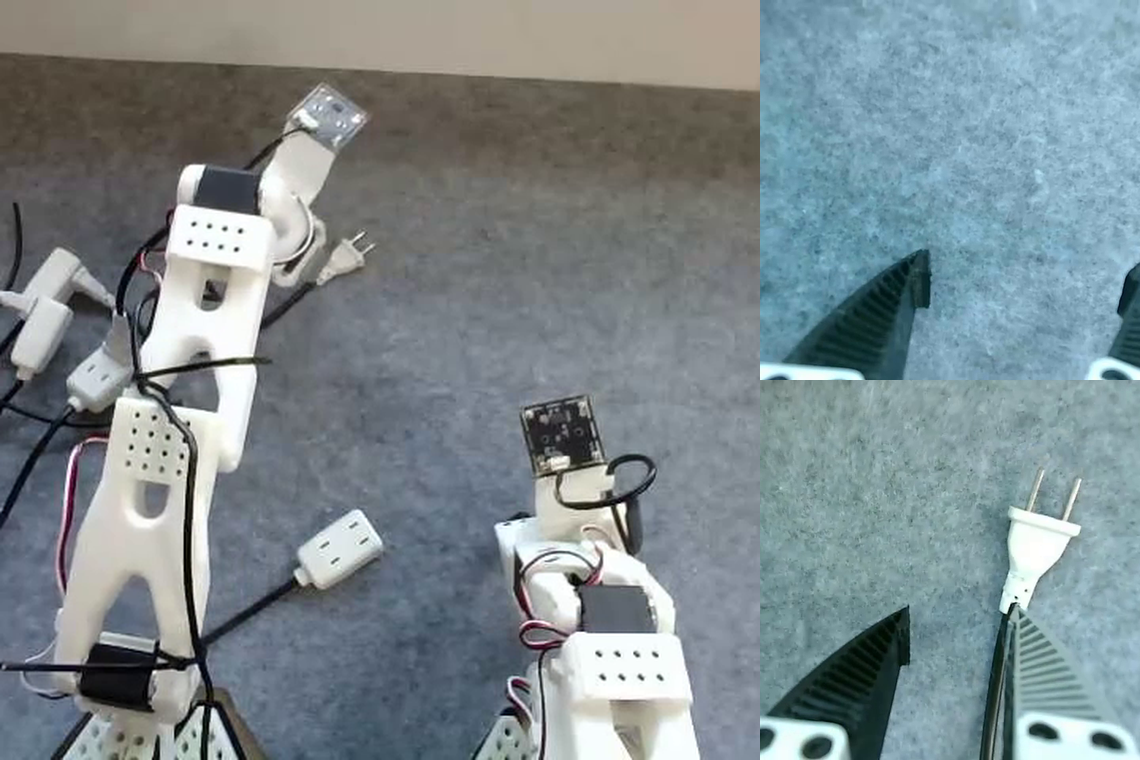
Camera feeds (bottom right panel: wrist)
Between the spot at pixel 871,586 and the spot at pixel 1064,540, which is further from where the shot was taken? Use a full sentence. Of the two, the spot at pixel 1064,540 and the spot at pixel 871,586, the farther is the spot at pixel 871,586.
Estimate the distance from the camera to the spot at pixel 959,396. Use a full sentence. Looking through the camera, the spot at pixel 959,396 is about 13.3 centimetres away.
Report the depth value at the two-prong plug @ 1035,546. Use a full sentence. The two-prong plug @ 1035,546 has a depth from the camera of 12.2 centimetres.
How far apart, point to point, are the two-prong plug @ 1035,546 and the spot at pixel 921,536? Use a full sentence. The actual distance between the two-prong plug @ 1035,546 and the spot at pixel 921,536 is close to 4.3 centimetres.
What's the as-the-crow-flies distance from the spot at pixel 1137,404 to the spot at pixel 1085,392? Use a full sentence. The spot at pixel 1085,392 lies at a distance from the spot at pixel 1137,404 of about 1.8 centimetres.
